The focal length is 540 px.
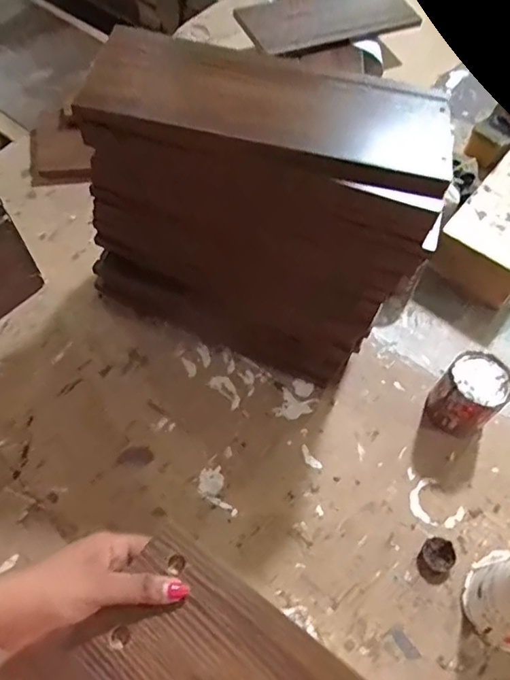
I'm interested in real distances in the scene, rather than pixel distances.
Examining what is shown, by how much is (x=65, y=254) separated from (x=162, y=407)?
247mm

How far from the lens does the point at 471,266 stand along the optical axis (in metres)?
0.663

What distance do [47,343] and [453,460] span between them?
1.519 ft

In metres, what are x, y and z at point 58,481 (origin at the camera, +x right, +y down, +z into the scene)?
(-0.191, 0.138, 0.524)

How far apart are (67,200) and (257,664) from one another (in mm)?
578

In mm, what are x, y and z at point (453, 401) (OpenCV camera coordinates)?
(202, 63, 549)

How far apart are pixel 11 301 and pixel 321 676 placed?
49.2 centimetres

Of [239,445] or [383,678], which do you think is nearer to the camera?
[383,678]

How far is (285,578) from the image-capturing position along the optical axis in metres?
0.499

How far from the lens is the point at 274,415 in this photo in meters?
0.585

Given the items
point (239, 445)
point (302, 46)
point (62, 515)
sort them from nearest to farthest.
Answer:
1. point (62, 515)
2. point (239, 445)
3. point (302, 46)

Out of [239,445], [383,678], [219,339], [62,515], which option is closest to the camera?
[383,678]

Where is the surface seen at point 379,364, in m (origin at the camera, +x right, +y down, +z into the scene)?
(0.147, 0.028, 0.634)

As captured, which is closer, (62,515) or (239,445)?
(62,515)

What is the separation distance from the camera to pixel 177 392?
592 millimetres

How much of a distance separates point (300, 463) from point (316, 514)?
0.174 ft

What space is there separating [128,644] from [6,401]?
284 mm

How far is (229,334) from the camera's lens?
623 mm

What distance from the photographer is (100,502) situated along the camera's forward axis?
0.520 metres

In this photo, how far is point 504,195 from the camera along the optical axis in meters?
0.696

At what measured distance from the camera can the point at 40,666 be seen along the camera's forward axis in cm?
44.2

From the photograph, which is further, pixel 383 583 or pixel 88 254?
pixel 88 254

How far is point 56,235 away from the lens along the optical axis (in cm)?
69.1
